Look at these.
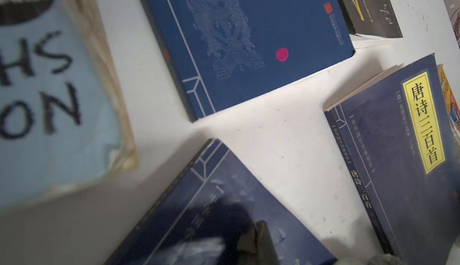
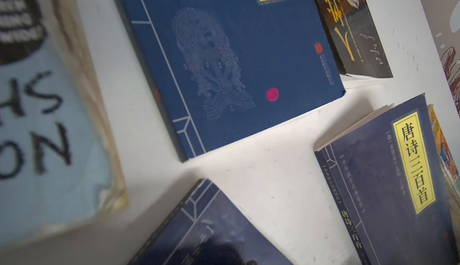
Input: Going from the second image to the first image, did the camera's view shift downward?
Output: Yes
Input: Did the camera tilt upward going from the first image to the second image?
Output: Yes
